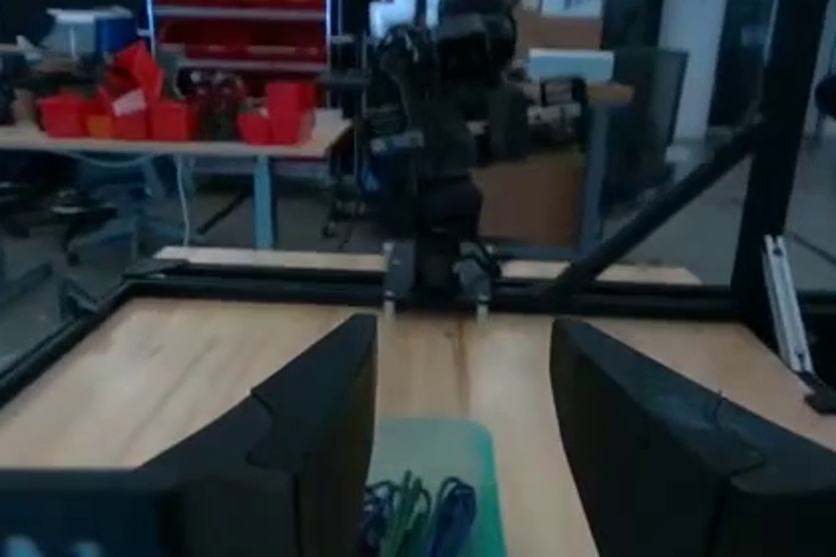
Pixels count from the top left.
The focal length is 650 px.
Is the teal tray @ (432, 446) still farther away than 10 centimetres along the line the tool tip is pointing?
yes
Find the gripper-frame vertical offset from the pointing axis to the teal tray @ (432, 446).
down 22.0 centimetres
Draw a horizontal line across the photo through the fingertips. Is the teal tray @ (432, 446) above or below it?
below
